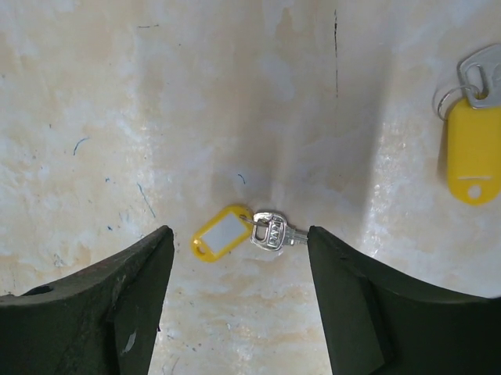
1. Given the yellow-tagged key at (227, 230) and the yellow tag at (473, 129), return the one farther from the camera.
The yellow-tagged key
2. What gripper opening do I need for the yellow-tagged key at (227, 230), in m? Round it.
Around 0.02 m
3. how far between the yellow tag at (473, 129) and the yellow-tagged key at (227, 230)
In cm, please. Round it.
Around 13 cm
